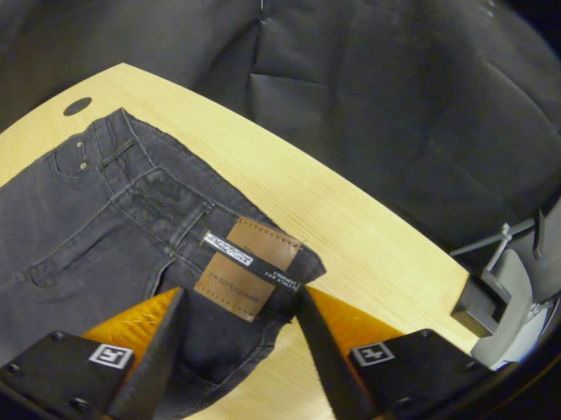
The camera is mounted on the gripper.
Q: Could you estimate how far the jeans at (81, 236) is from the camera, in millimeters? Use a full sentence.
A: Looking through the camera, the jeans at (81, 236) is about 139 millimeters away.
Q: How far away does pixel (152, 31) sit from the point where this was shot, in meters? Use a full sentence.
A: The distance between the lens and pixel (152, 31) is 0.330 meters.
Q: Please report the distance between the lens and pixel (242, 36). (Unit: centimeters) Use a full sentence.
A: Pixel (242, 36) is at a depth of 49.6 centimeters.
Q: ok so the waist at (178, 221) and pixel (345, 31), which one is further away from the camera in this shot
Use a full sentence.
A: Looking at the waist at (178, 221) and pixel (345, 31), the one further back is pixel (345, 31).
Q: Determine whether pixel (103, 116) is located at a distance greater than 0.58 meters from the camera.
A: no
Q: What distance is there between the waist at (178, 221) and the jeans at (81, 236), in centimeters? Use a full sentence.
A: The distance from the waist at (178, 221) to the jeans at (81, 236) is 8.4 centimeters.
